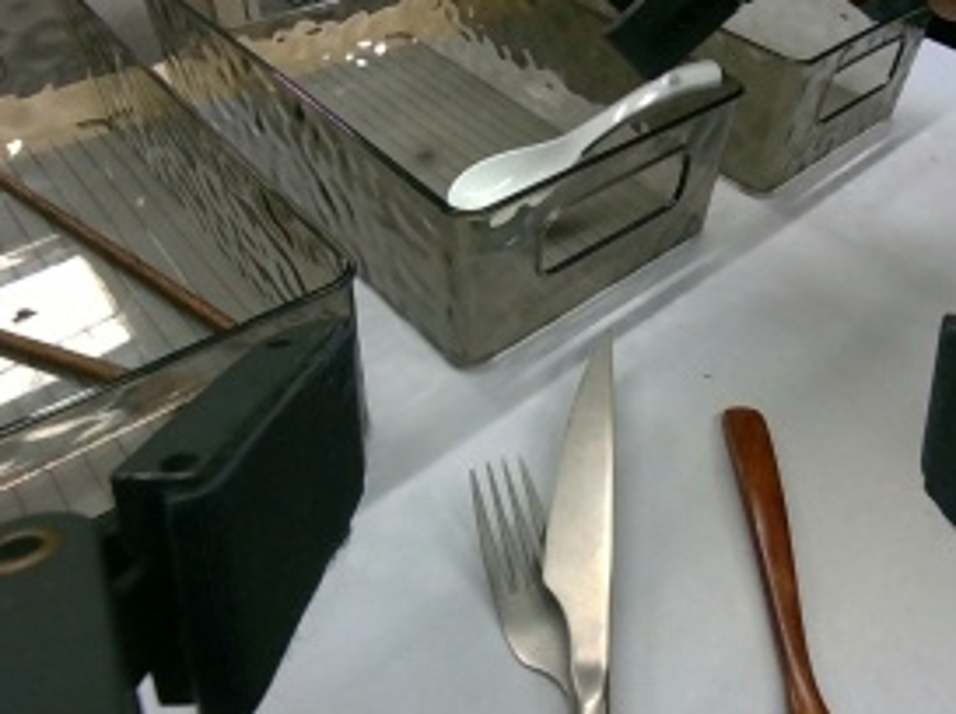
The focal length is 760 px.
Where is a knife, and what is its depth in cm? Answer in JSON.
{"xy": [576, 547], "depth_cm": 23.1}
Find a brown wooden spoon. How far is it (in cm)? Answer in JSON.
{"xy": [747, 435], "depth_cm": 27.4}
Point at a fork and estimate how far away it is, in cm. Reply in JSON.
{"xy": [530, 614], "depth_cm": 22.4}
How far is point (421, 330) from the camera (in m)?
0.301
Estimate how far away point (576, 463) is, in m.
0.248
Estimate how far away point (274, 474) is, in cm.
7.6
